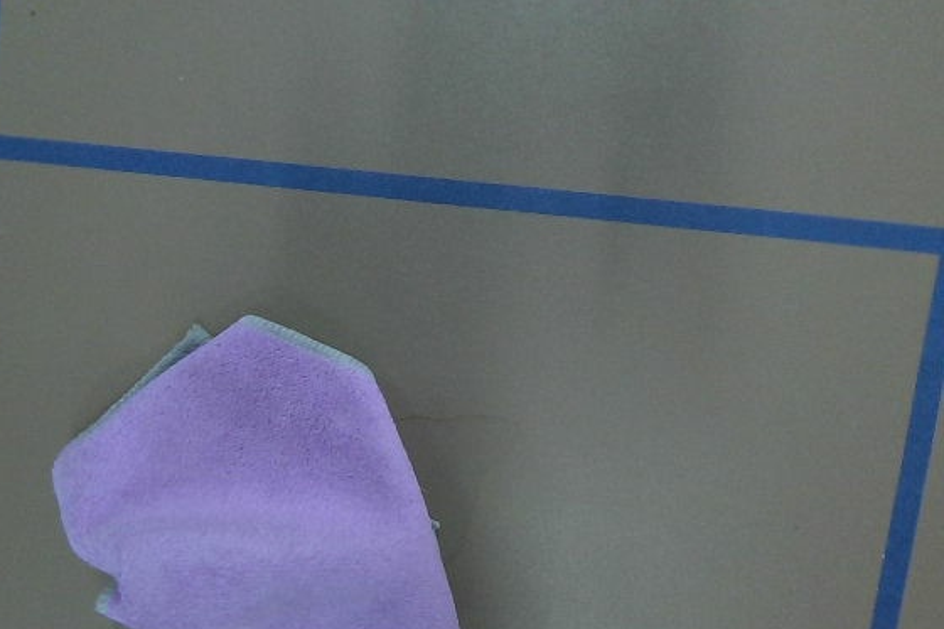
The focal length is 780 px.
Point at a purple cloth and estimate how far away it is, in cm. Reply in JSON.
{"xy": [245, 498], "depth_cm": 30.6}
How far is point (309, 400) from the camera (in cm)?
31.6
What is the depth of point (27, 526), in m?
0.35
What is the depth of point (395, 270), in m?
0.32
